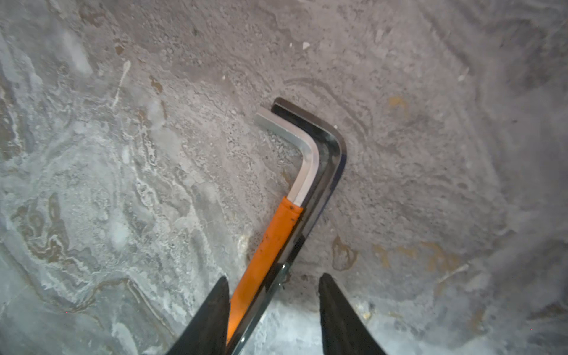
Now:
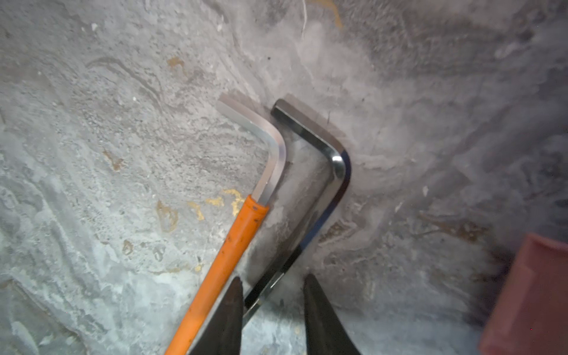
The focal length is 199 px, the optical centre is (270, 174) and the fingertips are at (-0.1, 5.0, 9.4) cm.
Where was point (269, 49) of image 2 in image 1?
[517, 112]
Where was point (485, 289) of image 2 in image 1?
out of view
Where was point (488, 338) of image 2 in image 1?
out of view
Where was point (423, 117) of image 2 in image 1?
out of view
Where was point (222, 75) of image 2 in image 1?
[451, 126]
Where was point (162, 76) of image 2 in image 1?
[377, 112]
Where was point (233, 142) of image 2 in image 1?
[447, 196]
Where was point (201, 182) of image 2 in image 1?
[396, 228]
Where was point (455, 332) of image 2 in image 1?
out of view
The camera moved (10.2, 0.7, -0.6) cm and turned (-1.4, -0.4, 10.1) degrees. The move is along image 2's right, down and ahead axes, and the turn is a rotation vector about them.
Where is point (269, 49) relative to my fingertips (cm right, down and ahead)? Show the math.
Same point in image 1: (517, 112)
Lens distortion: small
With the camera's turn undone = (517, 112) rotated by (1.4, 0.4, -10.1) degrees = (508, 63)
Disparity in x = 508 − 269 = 239 px
Pixels from centre = 508 − 270 = 238 px
Depth = (focal length × move right − pixels from centre × move ahead) ÷ disparity = (199 × 10.2 − 238 × (-0.6)) ÷ 239 = (2029.8 − (-142.8)) ÷ 239 = 2172.6 ÷ 239 = 9.1 cm
Right of the camera ≈ 0.0 cm
Down from the camera ≈ -5.4 cm
From the fingertips = (right, down, depth) − fingertips = (0.0, -5.4, 9.1) − (-0.1, 5.0, 9.4) = (0.1, -10.4, -0.3) cm
If I closed now, would that point be between the fingertips? no
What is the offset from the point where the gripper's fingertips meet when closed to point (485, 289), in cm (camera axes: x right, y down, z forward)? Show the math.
Same point in image 1: out of view, so can't triangulate
Estimated depth ≈ 8.3 cm
Right of the camera ≈ 9.1 cm
Down from the camera ≈ 4.5 cm
From the fingertips = (right, down, depth) − fingertips = (9.1, 4.5, 8.3) − (-0.1, 5.0, 9.4) = (9.2, -0.5, -1.1) cm
If I closed now, would that point be between the fingertips? no
